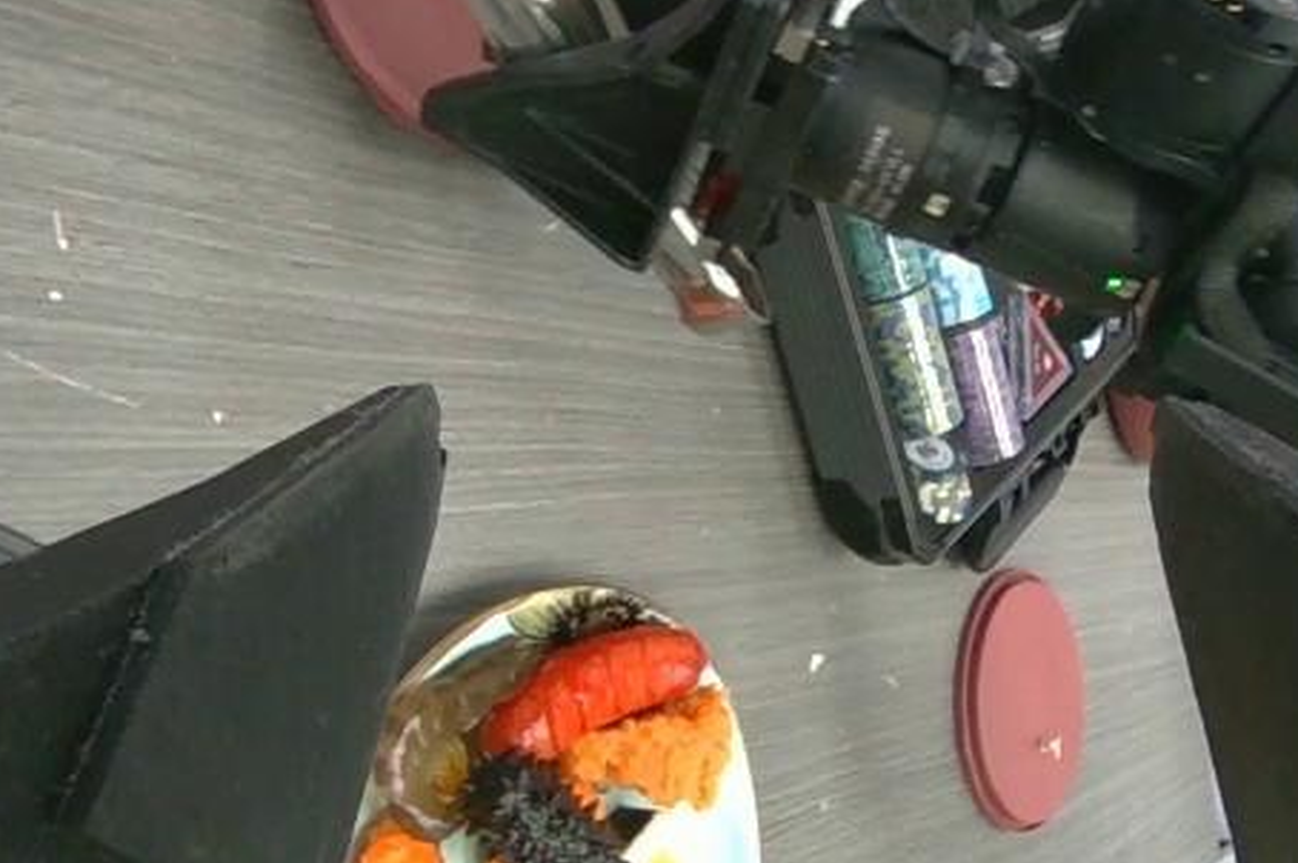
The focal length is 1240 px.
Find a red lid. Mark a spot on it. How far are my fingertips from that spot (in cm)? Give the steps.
Where the fingertips would meet: at (790, 404), depth ≈ 14.9 cm
Red lid: at (1019, 664), depth ≈ 70.7 cm
Forward = object depth - fingertip depth = 70.7 - 14.9 = 55.8 cm
Right of the fingertips ≈ 12.2 cm
Down from the fingertips ≈ 21.6 cm
Distance = √(forward² + right² + down²) = √(55.8² + 12.2² + 21.6²) = 61.1 cm
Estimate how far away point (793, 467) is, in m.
0.58
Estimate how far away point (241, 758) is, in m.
0.10
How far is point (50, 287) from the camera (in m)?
0.33
